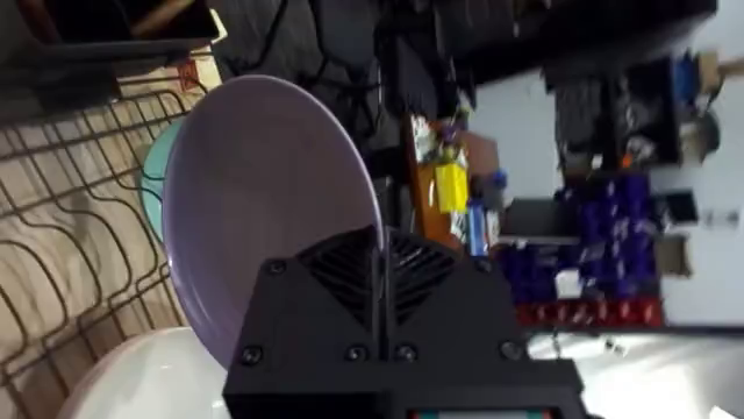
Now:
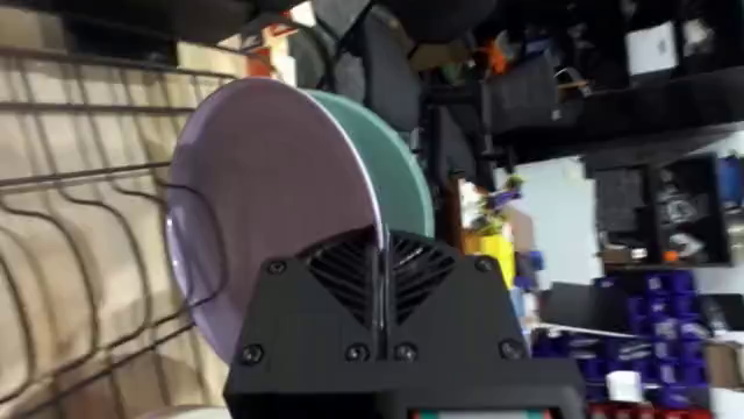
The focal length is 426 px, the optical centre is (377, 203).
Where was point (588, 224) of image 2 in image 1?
[552, 137]
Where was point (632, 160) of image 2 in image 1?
[593, 69]
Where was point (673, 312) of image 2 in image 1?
[627, 213]
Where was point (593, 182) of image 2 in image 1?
[554, 95]
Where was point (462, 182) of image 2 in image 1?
[414, 118]
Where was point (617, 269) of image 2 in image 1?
[578, 179]
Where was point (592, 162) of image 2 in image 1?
[553, 75]
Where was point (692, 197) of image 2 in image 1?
[648, 101]
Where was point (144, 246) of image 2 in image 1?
[122, 231]
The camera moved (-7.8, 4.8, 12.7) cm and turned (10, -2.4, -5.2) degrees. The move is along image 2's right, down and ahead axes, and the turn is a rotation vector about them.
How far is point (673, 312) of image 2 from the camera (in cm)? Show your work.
Same point in image 1: (627, 213)
Lens distortion: small
With the camera's turn undone = (627, 213) rotated by (-10, 2.4, 5.2) degrees = (653, 315)
Disparity in x = 653 − 673 = -20 px
Pixels from centre = 653 − 377 = 276 px
Depth = (focal length × move right − pixels from centre × move ahead) / disparity = (426 × (-7.8) − 276 × 12.7) / (-20) = (-3322.8 − 3505.2) / (-20) = -6828 / (-20) = 341.4 cm
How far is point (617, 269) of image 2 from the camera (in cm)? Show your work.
Same point in image 1: (578, 179)
Lens distortion: small
With the camera's turn undone = (578, 179) rotated by (-10, 2.4, 5.2) degrees = (600, 274)
Disparity in x = 600 − 617 = -17 px
Pixels from centre = 600 − 377 = 223 px
Depth = (focal length × move right − pixels from centre × move ahead) / disparity = (426 × (-7.8) − 223 × 12.7) / (-17) = (-3322.8 − 2832.1) / (-17) = -6154.9 / (-17) = 362.1 cm
